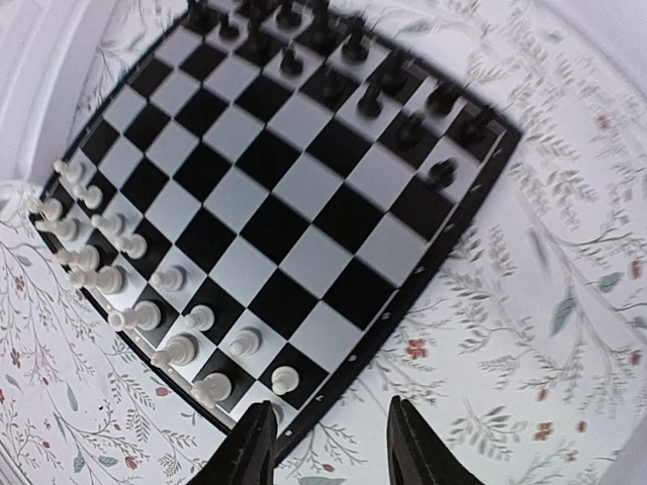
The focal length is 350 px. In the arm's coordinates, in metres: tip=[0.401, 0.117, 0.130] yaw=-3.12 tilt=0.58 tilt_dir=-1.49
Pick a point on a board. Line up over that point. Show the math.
Board: at (308, 224)
Spot straight below the gripper: (335, 353)
Error right in the image ~ -0.014 m
Error up in the image ~ 0.075 m
Image right, in the arm's axes = (cos(yaw), sin(yaw)) = (cos(-3.12), sin(-3.12)) = (-1.000, -0.022)
Image up, in the arm's axes = (-sin(yaw), cos(yaw)) = (0.022, -1.000)
Move = error right * image right + error up * image up = -0.014 * (-1.000, -0.022) + 0.075 * (0.022, -1.000) = (0.016, -0.075) m
New position = tip + move = (0.401, 0.117) + (0.016, -0.075) = (0.417, 0.042) m
Distance to move = sqrt(0.016**2 + (-0.075)**2) = 0.077 m
Lined up already (within 0.02 m)? 0.077 >= 0.02, so no
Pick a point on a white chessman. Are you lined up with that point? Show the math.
White chessman: at (212, 389)
Spot straight below the gripper: (335, 353)
Error right in the image ~ -0.070 m
Error up in the image ~ -0.020 m
Image right, in the arm's axes = (cos(yaw), sin(yaw)) = (cos(-3.12), sin(-3.12)) = (-1.000, -0.022)
Image up, in the arm's axes = (-sin(yaw), cos(yaw)) = (0.022, -1.000)
Move = error right * image right + error up * image up = -0.070 * (-1.000, -0.022) + (-0.020) * (0.022, -1.000) = (0.070, 0.022) m
New position = tip + move = (0.401, 0.117) + (0.070, 0.022) = (0.471, 0.139) m
Distance to move = sqrt(0.070**2 + 0.022**2) = 0.073 m
Lined up (within 0.02 m)? 0.073 >= 0.02, so no
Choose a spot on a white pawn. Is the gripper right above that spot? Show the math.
White pawn: at (200, 318)
Spot straight below the gripper: (335, 353)
Error right in the image ~ -0.078 m
Error up in the image ~ 0.021 m
Image right, in the arm's axes = (cos(yaw), sin(yaw)) = (cos(-3.12), sin(-3.12)) = (-1.000, -0.022)
Image up, in the arm's axes = (-sin(yaw), cos(yaw)) = (0.022, -1.000)
Move = error right * image right + error up * image up = -0.078 * (-1.000, -0.022) + 0.021 * (0.022, -1.000) = (0.078, -0.019) m
New position = tip + move = (0.401, 0.117) + (0.078, -0.019) = (0.479, 0.098) m
Distance to move = sqrt(0.078**2 + (-0.019)**2) = 0.080 m
Lined up (within 0.02 m)? 0.080 >= 0.02, so no
